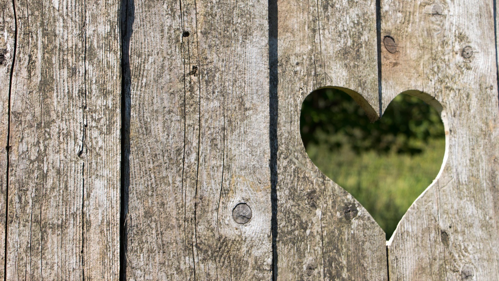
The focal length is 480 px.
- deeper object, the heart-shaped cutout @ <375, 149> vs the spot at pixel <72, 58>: The heart-shaped cutout @ <375, 149>.
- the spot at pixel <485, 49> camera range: 0.216 m.
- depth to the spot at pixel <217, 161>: 0.197 m.
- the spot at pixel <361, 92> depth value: 0.208 m.
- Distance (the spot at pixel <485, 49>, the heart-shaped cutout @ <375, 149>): 0.281 m.
